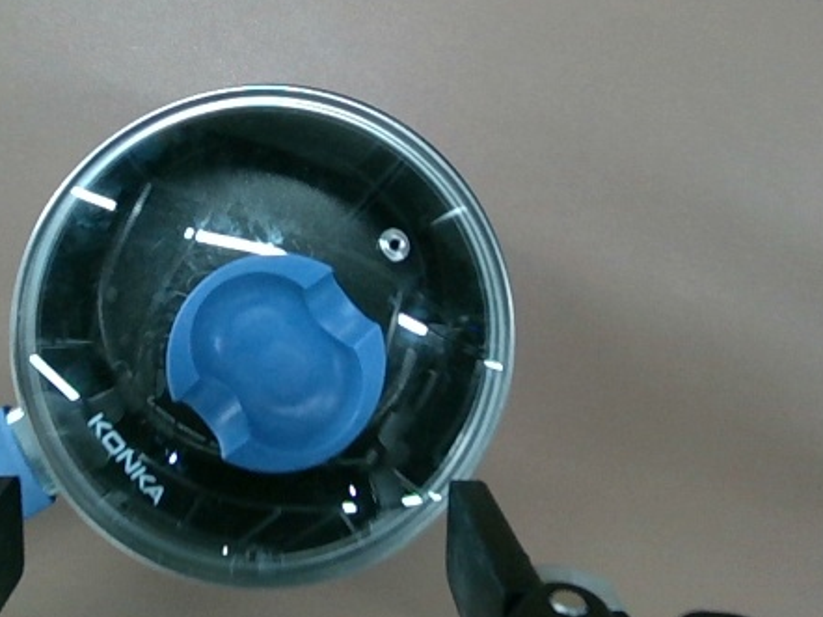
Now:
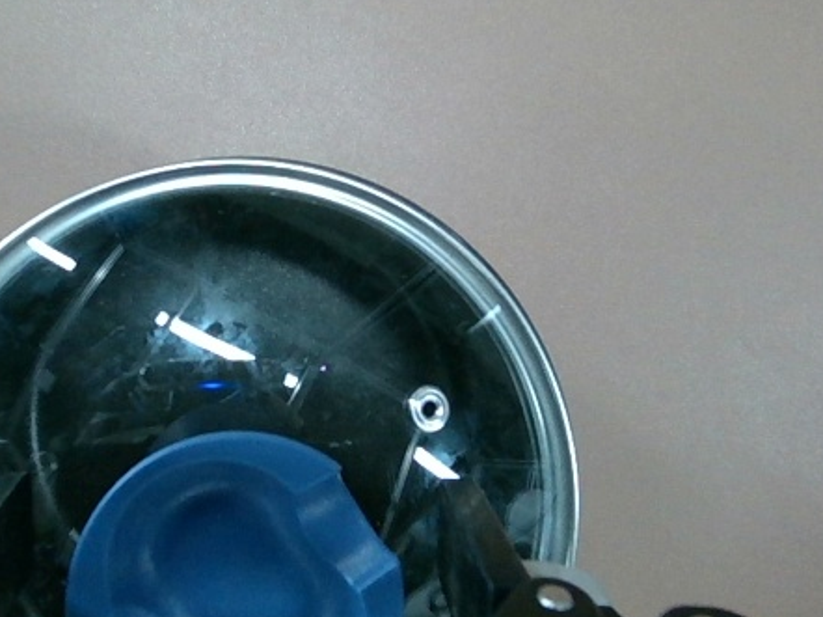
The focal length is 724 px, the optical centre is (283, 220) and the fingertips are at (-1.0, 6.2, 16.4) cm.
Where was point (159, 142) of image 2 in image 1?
[169, 94]
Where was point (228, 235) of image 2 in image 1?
[234, 161]
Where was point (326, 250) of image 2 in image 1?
[312, 165]
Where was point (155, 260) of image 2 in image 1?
[178, 188]
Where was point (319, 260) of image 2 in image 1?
[308, 173]
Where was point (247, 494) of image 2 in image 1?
[275, 292]
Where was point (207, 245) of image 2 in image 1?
[218, 171]
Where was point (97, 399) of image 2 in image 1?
[151, 306]
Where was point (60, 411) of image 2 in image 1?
[125, 314]
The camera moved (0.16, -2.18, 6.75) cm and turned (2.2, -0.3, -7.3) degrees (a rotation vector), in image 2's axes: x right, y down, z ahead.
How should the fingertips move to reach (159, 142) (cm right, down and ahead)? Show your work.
Match in image 1: (169, 94)
Lens distortion: small
Corrected for the turn = (169, 94) rotated by (-2.2, 0.3, 7.3) degrees = (189, 109)
Parallax in y = 109 - 142 = -33 px
Pixels from centre = 109 - 220 = -111 px
Depth = (focal length · move down - pixels from centre · move ahead) / parallax = (724 · (-2.18) - (-111) · 6.75) / (-33) = (-1578.32 - (-749.25)) / (-33) = -829.07 / (-33) = 25.1 cm
Right of the camera = (x - centre x) · depth / focal length = (159 - 283) · 25.1 / 724 = -4.3 cm
Down from the camera = (y - centre y) · depth / focal length = (142 - 220) · 25.1 / 724 = -2.7 cm
Offset = (right, down, depth) - fingertips = (-4.3, -2.7, 25.1) - (-1.0, 6.2, 16.4) = (-3.3, -8.9, 8.7) cm
Between the fingers? no
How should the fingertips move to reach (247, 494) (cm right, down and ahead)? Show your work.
Match in image 1: (275, 292)
Lens distortion: small
Corrected for the turn = (275, 292) rotated by (-2.2, 0.3, 7.3) degrees = (268, 319)
Parallax in y = 319 - 494 = -175 px
Pixels from centre = 319 - 220 = 99 px
Depth = (focal length · move down - pixels from centre · move ahead) / parallax = (724 · (-2.18) - 99 · 6.75) / (-175) = (-1578.32 - 668.25) / (-175) = -2246.57 / (-175) = 12.8 cm
Right of the camera = (x - centre x) · depth / focal length = (247 - 283) · 12.8 / 724 = -0.6 cm
Down from the camera = (y - centre y) · depth / focal length = (494 - 220) · 12.8 / 724 = 4.8 cm
Offset = (right, down, depth) - fingertips = (-0.6, 4.8, 12.8) - (-1.0, 6.2, 16.4) = (0.4, -1.4, -3.6) cm
Between the fingers? maybe
